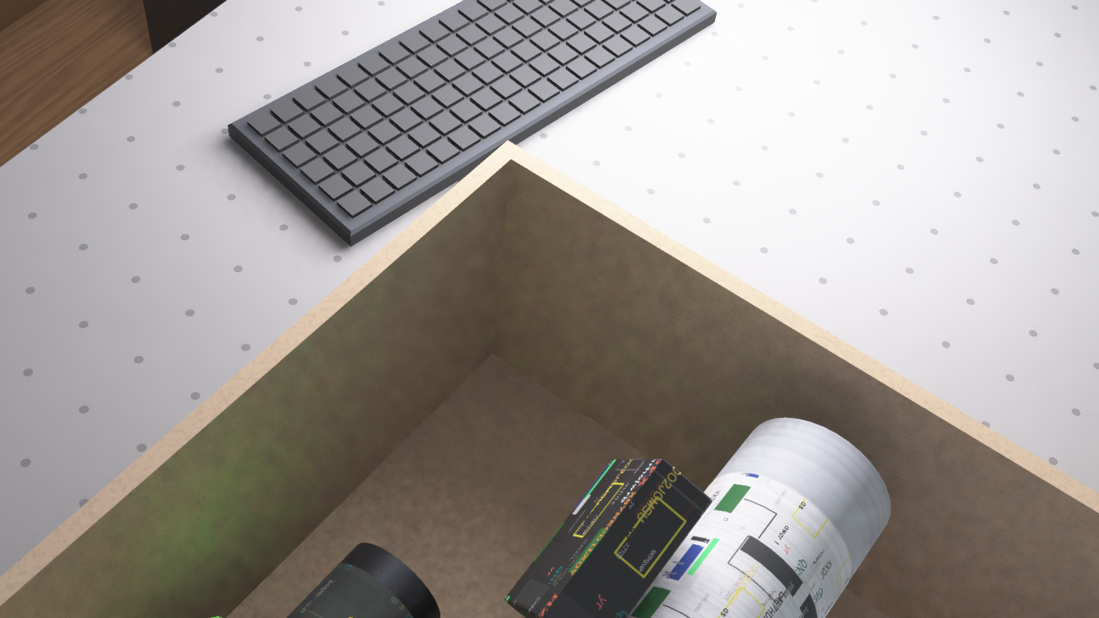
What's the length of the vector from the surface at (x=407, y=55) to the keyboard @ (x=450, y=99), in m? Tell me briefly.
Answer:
About 0.05 m apart.
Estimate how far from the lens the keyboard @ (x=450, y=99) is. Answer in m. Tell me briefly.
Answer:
0.92 m or so.
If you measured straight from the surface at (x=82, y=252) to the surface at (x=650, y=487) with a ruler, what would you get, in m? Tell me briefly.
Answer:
Around 0.45 m, point to point.
